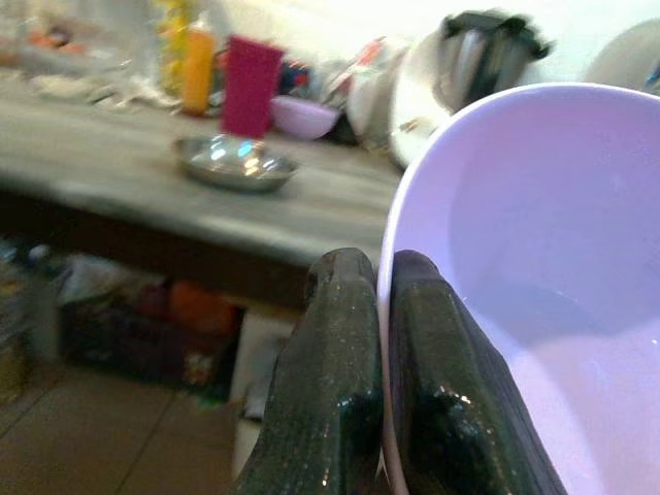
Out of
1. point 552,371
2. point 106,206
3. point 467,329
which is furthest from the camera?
point 106,206

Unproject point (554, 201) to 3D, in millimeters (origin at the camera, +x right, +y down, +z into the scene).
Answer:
(72, -12, 133)

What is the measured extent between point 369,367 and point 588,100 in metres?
0.101

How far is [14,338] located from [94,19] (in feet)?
2.339

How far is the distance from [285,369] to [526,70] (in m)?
0.855

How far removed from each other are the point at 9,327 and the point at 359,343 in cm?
107.0

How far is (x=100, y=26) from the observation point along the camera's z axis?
91.2 cm

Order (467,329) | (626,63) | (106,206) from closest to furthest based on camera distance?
(467,329) → (106,206) → (626,63)

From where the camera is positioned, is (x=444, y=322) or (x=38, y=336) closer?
(x=444, y=322)

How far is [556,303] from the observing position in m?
0.141

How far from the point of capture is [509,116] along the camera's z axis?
0.108 meters

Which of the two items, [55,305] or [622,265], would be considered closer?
[622,265]

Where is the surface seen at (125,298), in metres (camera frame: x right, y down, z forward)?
(-0.490, 0.141, 0.997)

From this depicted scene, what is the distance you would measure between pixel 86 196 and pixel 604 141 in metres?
0.413

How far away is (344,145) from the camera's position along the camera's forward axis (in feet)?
3.046

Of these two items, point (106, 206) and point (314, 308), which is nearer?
point (314, 308)

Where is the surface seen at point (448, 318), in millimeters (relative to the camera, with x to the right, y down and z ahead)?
(19, 13, 68)

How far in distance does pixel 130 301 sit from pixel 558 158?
104.5 centimetres

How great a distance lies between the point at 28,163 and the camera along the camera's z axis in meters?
0.428

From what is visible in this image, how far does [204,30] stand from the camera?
74.1cm

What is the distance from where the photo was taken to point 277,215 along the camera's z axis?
46.7cm

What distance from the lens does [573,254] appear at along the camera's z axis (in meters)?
0.140

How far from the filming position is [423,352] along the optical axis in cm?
6.2
